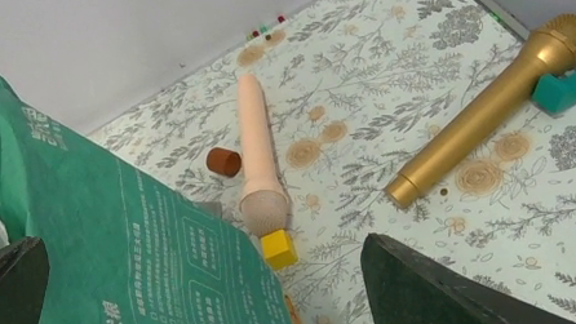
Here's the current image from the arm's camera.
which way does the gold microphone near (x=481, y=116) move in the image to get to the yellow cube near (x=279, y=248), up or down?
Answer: Down.
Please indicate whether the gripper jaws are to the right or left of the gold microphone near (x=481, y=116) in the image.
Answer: Left.
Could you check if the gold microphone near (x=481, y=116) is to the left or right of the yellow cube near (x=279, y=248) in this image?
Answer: Right.
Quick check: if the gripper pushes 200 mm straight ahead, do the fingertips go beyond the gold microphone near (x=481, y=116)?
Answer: Nope.
